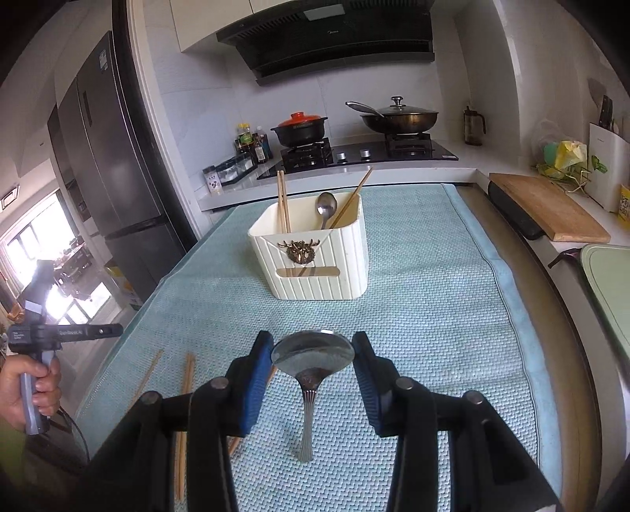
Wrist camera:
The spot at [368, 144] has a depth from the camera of 102.1 cm.
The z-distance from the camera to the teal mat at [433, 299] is 33.0 cm.
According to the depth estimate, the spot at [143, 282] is 135.1 cm from the camera.
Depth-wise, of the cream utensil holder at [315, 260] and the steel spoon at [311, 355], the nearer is the steel spoon.
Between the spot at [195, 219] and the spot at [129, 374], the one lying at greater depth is the spot at [195, 219].
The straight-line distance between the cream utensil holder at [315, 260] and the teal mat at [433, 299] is 18.7 cm.
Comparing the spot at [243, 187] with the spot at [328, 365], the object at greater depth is the spot at [243, 187].
